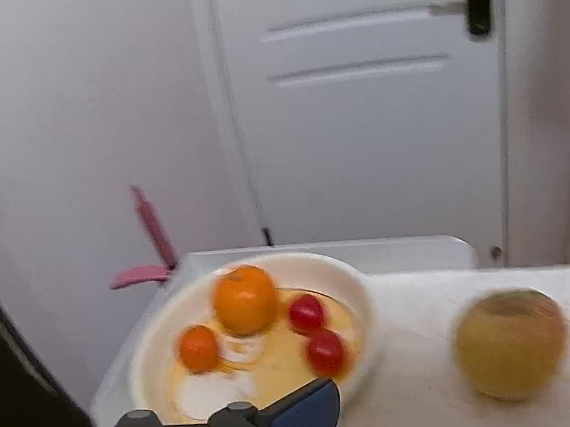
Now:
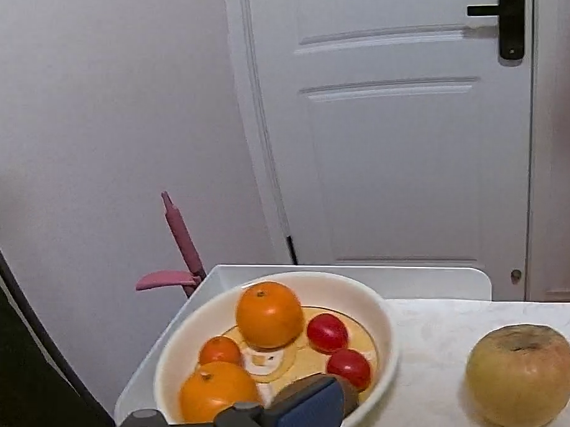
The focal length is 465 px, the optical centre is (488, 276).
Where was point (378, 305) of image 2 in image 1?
[357, 282]
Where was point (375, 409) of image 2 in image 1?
[360, 389]
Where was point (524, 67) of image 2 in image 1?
[493, 41]
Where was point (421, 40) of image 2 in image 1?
[388, 19]
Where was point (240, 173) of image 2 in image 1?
[212, 165]
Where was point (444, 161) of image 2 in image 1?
[417, 139]
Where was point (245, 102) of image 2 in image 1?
[213, 93]
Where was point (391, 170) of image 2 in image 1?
[364, 152]
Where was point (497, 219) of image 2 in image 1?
[473, 195]
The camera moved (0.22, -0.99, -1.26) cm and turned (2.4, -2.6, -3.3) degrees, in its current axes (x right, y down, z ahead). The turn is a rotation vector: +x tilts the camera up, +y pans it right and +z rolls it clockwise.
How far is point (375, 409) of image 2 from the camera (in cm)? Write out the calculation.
In image 1: (360, 389)
Lens distortion: too large to triangulate
Depth by eye ≈ 32.5 cm
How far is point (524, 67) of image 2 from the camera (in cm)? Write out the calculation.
In image 1: (493, 41)
Lens distortion: too large to triangulate
Depth by eye ≈ 110.3 cm
